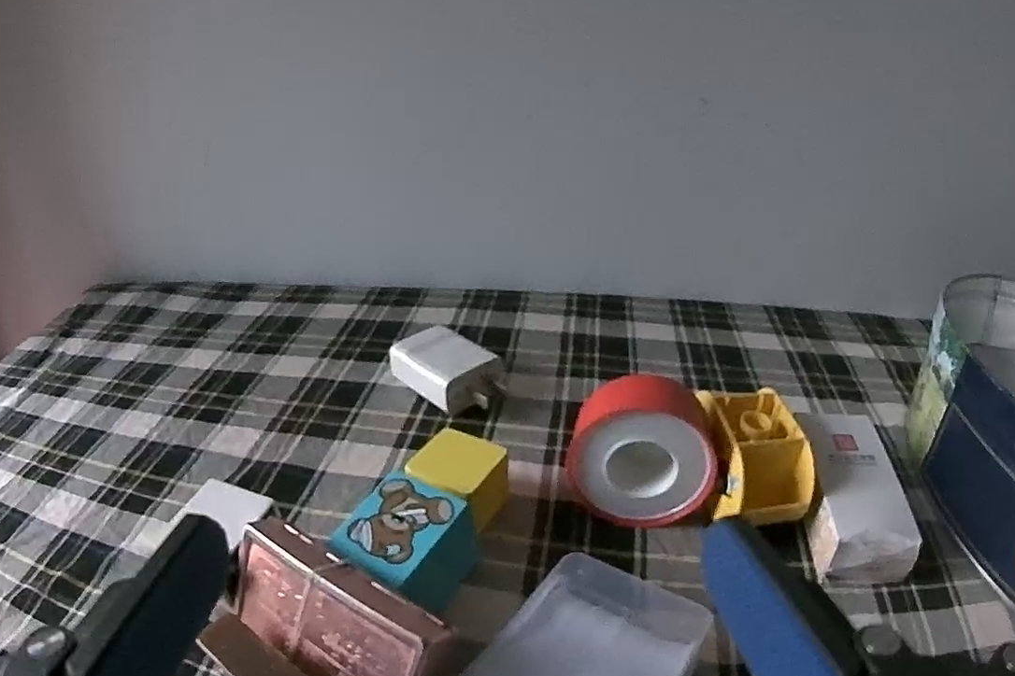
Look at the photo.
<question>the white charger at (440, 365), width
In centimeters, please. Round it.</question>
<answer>about 4 centimeters</answer>
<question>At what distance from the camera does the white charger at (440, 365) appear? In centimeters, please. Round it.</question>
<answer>about 28 centimeters</answer>
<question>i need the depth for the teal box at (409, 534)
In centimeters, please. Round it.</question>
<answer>about 17 centimeters</answer>
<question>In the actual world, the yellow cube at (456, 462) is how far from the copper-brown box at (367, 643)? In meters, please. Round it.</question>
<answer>about 0.08 meters</answer>
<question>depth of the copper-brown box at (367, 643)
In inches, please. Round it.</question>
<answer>about 6 inches</answer>
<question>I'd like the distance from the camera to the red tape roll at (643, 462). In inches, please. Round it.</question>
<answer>about 8 inches</answer>
